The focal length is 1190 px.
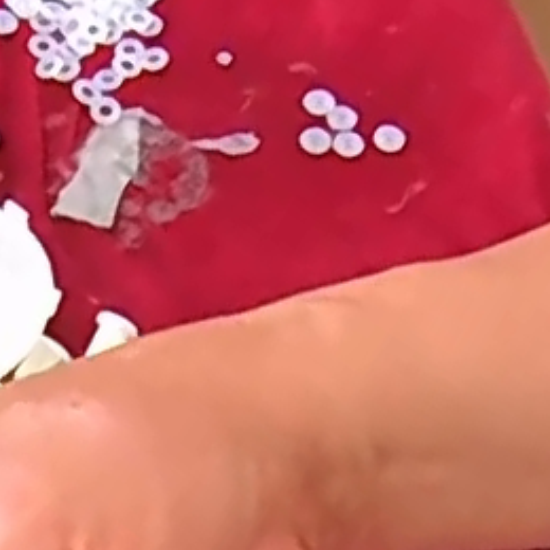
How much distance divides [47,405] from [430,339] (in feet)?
0.262

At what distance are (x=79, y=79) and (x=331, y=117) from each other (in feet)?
0.261

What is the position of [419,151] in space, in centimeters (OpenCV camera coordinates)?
(4.4, -3.8, 36.8)

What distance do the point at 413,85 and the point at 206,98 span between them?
0.066 m

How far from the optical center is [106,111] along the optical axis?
0.363 metres

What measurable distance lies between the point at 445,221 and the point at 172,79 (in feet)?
0.315

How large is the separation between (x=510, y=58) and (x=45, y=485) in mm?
258

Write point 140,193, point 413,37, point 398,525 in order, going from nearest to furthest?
point 398,525
point 140,193
point 413,37

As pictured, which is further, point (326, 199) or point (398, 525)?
point (326, 199)

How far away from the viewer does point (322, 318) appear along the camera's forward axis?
23.3cm

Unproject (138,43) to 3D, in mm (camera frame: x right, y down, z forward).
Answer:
(-44, -75, 379)

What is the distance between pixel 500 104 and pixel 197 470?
22.1 cm

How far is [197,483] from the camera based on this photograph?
0.641 feet

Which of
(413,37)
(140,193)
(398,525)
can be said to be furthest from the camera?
(413,37)

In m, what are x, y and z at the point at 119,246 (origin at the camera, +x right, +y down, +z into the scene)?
(-0.044, -0.008, 0.337)

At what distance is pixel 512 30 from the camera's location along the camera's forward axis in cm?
39.9

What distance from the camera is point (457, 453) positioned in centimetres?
24.5

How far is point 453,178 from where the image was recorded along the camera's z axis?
1.188 feet

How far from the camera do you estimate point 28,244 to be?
1.048ft

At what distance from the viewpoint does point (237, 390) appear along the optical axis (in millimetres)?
215

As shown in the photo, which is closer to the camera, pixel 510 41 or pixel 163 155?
pixel 163 155

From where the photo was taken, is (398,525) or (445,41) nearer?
(398,525)

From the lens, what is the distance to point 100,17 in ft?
1.242
